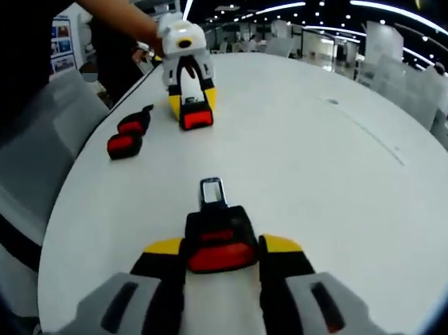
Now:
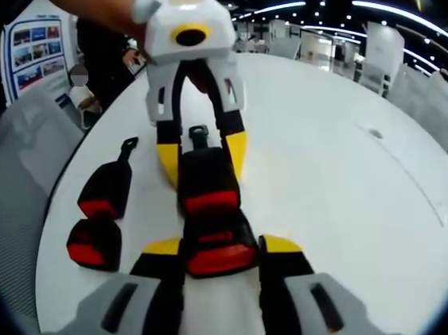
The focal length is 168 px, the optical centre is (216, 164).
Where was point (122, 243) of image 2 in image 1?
[142, 145]
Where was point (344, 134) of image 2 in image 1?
[301, 100]
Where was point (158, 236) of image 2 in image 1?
[164, 139]
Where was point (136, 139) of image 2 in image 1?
[152, 105]
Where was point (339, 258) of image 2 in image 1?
[272, 148]
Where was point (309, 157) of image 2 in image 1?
[263, 108]
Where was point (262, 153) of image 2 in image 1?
[231, 107]
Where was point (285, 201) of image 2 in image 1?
[239, 124]
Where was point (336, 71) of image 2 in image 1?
[338, 71]
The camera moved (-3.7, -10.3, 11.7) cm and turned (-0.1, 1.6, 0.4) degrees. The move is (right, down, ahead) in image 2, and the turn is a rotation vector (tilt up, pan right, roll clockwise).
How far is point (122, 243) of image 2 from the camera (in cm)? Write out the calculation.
Same point in image 1: (142, 145)
Lens distortion: too large to triangulate
Depth by eye: about 12.5 cm
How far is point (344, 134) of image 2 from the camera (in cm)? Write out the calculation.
Same point in image 1: (301, 100)
Lens distortion: too large to triangulate
Depth by eye: about 23.4 cm
